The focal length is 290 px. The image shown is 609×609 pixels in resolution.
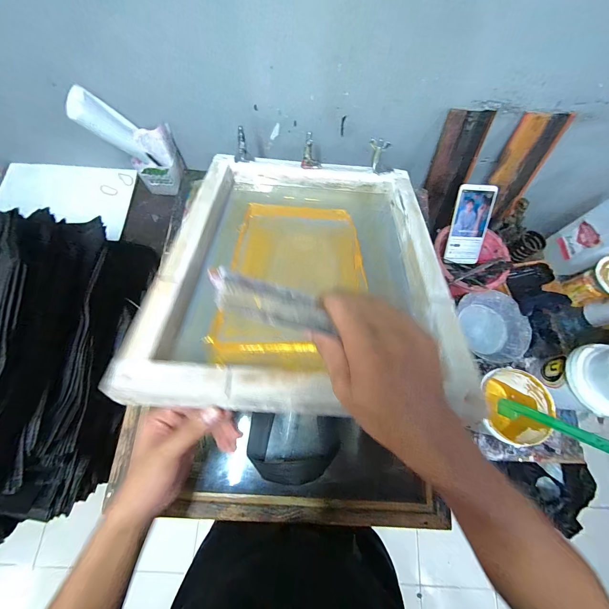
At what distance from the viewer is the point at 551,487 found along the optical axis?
1028mm

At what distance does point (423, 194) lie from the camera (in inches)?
23.42

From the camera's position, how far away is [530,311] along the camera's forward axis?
0.61 m

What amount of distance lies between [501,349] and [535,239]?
28.0 cm

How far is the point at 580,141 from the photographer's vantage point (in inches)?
24.50

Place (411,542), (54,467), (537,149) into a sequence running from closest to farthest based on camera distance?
(54,467) < (537,149) < (411,542)

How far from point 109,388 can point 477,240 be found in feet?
2.23

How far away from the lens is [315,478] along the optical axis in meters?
0.43

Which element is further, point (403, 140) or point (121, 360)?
point (403, 140)

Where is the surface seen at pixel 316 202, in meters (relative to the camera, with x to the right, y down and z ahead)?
(0.023, -0.190, 0.533)

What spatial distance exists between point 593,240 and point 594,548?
1465 millimetres

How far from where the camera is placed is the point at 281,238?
0.46 metres

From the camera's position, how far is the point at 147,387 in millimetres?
269

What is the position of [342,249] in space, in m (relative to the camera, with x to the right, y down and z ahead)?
(0.060, -0.086, 0.448)

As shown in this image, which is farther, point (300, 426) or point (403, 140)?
point (403, 140)

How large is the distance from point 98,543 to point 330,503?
0.930ft

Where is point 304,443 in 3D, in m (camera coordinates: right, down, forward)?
(0.000, 0.212, 0.438)

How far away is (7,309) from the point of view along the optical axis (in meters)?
0.30

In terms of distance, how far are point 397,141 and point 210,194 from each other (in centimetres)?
42.9

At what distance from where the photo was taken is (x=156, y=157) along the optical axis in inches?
25.24

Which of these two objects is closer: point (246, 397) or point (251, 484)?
point (246, 397)

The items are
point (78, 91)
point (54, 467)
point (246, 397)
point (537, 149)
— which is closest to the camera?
point (246, 397)

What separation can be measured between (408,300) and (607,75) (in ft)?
1.78
